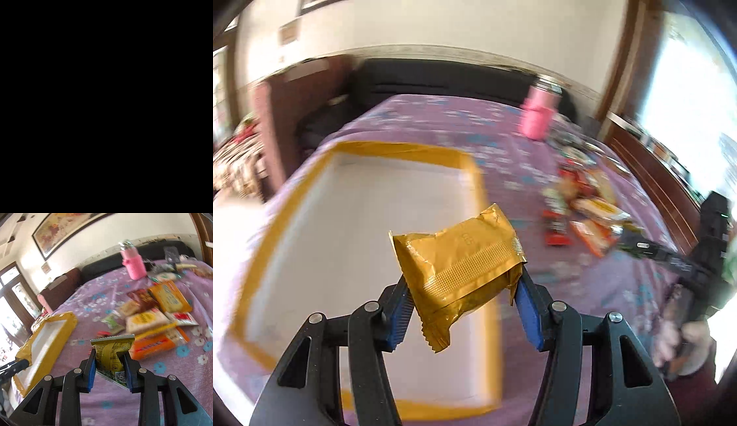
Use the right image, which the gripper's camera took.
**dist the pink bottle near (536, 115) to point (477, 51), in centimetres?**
134.0 cm.

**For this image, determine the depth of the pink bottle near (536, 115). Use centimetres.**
45.4 cm.

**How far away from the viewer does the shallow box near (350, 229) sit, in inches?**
8.1 in.

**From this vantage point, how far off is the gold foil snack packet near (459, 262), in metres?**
0.096 m.

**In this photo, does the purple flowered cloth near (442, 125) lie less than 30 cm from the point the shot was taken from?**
No.

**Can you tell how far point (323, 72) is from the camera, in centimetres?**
88.8 cm.

